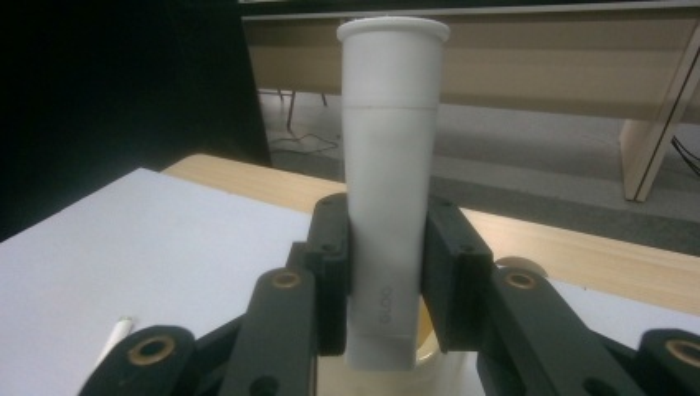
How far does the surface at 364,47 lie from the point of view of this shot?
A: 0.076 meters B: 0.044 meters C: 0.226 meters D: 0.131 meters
A
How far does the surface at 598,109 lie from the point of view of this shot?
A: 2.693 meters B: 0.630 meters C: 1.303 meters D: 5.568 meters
C
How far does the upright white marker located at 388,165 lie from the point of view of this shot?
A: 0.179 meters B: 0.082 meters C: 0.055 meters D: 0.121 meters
B
